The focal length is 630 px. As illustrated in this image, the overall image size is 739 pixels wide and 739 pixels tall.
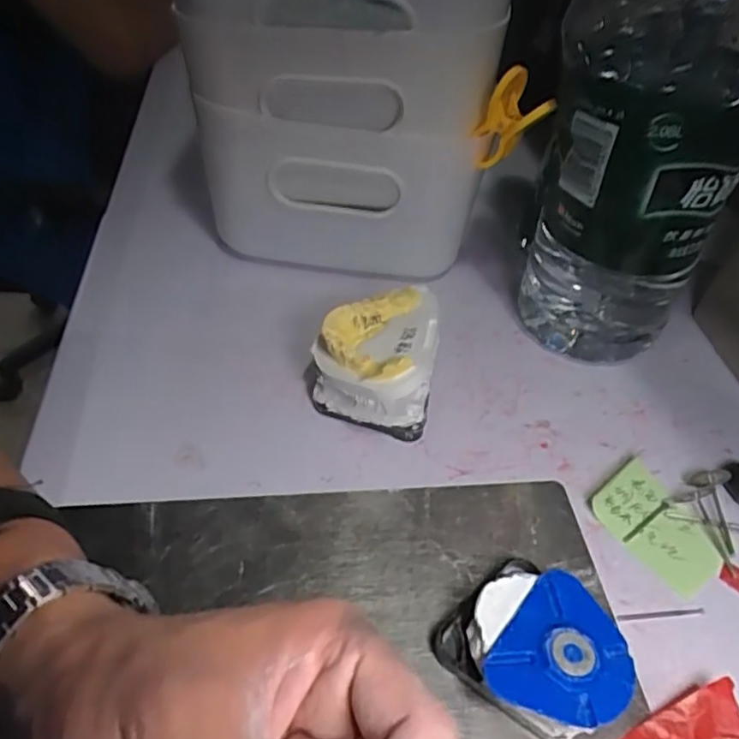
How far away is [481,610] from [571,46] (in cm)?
30.2

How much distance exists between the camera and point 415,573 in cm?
30.9

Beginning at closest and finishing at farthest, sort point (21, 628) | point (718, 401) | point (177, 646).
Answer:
point (177, 646) < point (21, 628) < point (718, 401)

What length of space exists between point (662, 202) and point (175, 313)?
1.074 ft

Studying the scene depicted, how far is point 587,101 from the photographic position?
0.333 metres

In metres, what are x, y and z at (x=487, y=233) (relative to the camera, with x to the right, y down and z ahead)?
(0.100, -0.115, 0.533)

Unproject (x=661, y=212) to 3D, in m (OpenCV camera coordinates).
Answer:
(0.155, -0.083, 0.332)

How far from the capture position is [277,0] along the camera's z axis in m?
0.308

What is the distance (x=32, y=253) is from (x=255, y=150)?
78.8 centimetres

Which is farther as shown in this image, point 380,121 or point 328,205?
point 328,205

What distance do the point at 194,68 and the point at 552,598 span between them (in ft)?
1.134

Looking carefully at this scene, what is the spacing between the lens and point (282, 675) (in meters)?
0.159

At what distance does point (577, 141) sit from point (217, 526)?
280 millimetres

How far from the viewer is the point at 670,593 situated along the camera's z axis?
312 mm

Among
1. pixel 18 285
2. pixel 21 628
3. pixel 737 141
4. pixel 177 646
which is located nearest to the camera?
pixel 177 646

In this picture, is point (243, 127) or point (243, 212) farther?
point (243, 212)

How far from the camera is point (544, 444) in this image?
374mm

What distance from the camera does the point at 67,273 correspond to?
102.4 cm

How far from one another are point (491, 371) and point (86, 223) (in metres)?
0.768

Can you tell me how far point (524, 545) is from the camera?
1.069 ft

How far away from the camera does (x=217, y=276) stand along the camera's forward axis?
0.476 m

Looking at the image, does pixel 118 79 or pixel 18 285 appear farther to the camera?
pixel 18 285

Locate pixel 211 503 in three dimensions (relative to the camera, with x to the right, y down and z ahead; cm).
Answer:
(-8.2, 7.0, 32.8)
